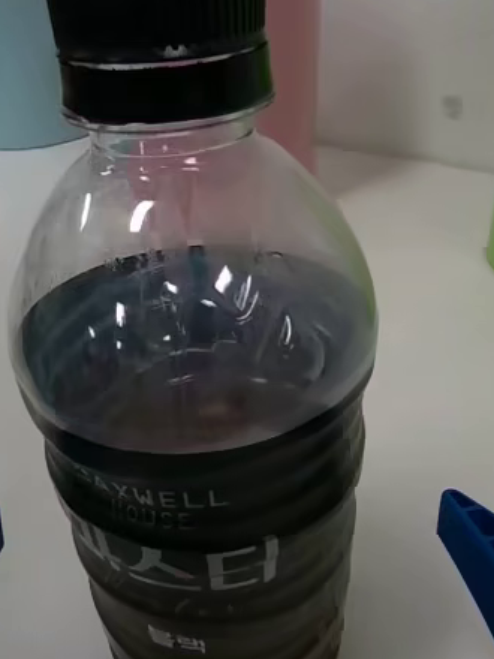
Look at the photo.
**Question:** Tell me which of point 225,229 and point 244,629 is more distant from the lens.
A: point 225,229
B: point 244,629
**Answer:** B: point 244,629

**Question:** distance camera point 89,456
A: 4.9 cm
B: 32.3 cm
C: 17.3 cm
D: 9.2 cm
**Answer:** D: 9.2 cm

**Question:** Which has the larger depth value, point 71,199 or point 8,289?
A: point 8,289
B: point 71,199
**Answer:** A: point 8,289

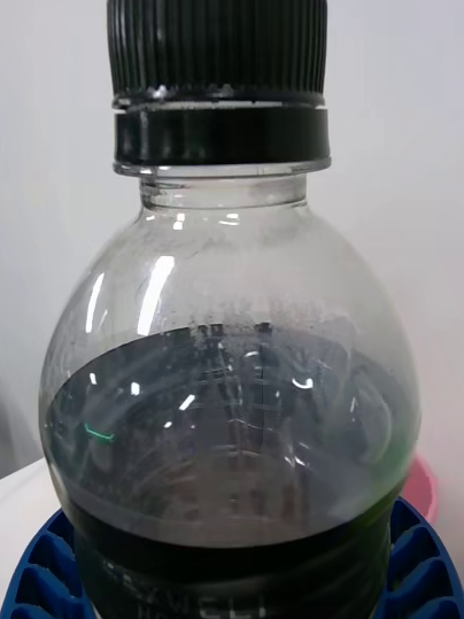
**Question:** Tell me which of point 356,236 and point 361,16 is more distant from the lens.
A: point 361,16
B: point 356,236
**Answer:** B: point 356,236

**Question:** distance camera point 356,218
A: 57.4 cm
B: 40.8 cm
**Answer:** B: 40.8 cm

**Question:** Which has the larger depth value, point 68,233 or point 418,265?
A: point 418,265
B: point 68,233
**Answer:** B: point 68,233

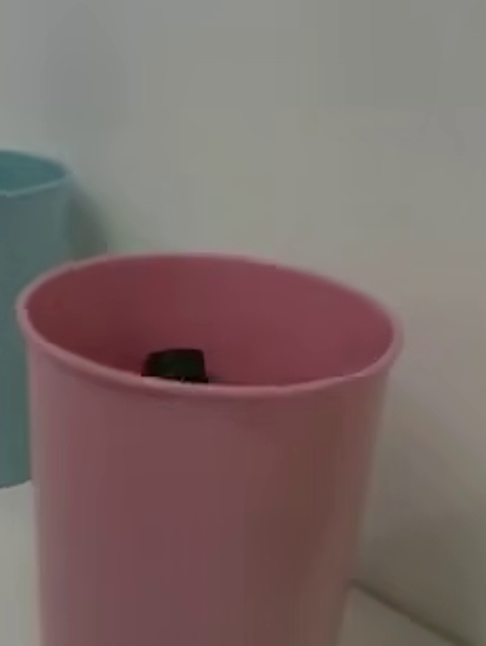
**Question:** Tell me which of point 135,108 and point 190,592 is more distant from the lens.
A: point 135,108
B: point 190,592
**Answer:** A: point 135,108

**Question:** distance camera point 215,49
A: 36.1 cm
B: 52.8 cm
C: 24.6 cm
D: 16.8 cm
**Answer:** B: 52.8 cm

**Question:** Which has the larger depth value, point 394,57 or point 99,537?
A: point 99,537
B: point 394,57
**Answer:** B: point 394,57

